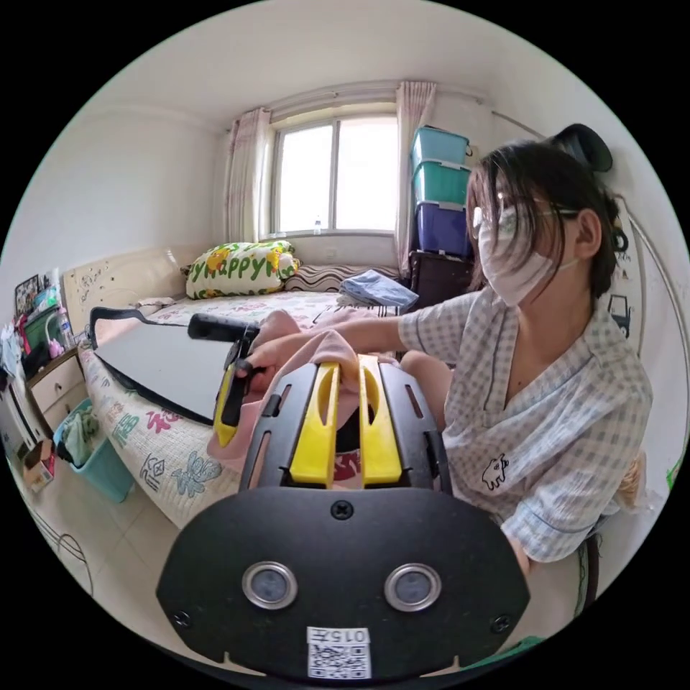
### dist the spot at (x=304, y=231) to the spot at (x=175, y=269) in m? Reply in plain English.
I'd say 1.57 m.

### Please tell me the depth of the spot at (x=402, y=297) as seen from the camera. In m, please. Reply in plain English.
Around 1.17 m.

### Which of the spot at (x=272, y=262) and the spot at (x=304, y=231) is the camera farther from? Reply in plain English.
It's the spot at (x=304, y=231).

### Next: the spot at (x=175, y=269) or the spot at (x=167, y=323), which is closer to the camera? Reply in plain English.
The closer one is the spot at (x=167, y=323).

### Would you say the spot at (x=400, y=229) or the spot at (x=468, y=244) is farther from the camera? Reply in plain English.
My answer is the spot at (x=400, y=229).

### How much is the distance from the spot at (x=400, y=229) to the spot at (x=272, y=262) in m? Reply in plain English.
roughly 1.17 m

